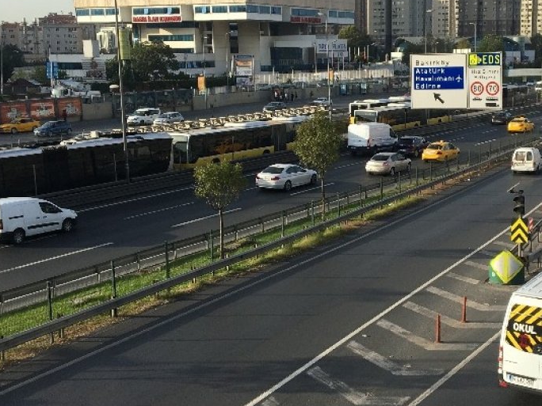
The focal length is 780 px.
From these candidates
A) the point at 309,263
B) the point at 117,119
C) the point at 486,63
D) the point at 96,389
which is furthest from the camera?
the point at 117,119

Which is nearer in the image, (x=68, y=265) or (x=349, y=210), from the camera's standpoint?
(x=68, y=265)

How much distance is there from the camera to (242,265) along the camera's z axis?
24164 millimetres

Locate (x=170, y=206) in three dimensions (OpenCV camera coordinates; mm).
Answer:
(-4565, 146, 36847)

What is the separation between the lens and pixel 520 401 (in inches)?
541

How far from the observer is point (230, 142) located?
4802 cm

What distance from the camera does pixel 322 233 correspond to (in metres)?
28.3

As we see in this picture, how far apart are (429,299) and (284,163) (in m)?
28.9

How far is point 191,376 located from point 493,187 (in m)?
27.1

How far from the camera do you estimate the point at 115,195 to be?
38992mm

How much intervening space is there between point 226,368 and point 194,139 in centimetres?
3065

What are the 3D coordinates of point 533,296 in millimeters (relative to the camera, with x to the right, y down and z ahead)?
(4637, 1659, 13420)

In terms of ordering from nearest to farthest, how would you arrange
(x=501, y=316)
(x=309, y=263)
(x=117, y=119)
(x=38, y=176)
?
(x=501, y=316) → (x=309, y=263) → (x=38, y=176) → (x=117, y=119)

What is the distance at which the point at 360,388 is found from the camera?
1467 cm

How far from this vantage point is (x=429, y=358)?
16.1 m

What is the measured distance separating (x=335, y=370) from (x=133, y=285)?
27.2 feet

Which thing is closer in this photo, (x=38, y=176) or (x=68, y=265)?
(x=68, y=265)

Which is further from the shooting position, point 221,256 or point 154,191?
point 154,191

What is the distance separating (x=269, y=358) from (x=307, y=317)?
279 centimetres

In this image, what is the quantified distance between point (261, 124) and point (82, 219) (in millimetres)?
18821

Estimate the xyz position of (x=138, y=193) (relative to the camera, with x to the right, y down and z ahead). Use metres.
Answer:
(-6.58, -0.48, 40.24)

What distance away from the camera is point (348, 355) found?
16.4 metres

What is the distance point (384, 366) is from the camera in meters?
15.7
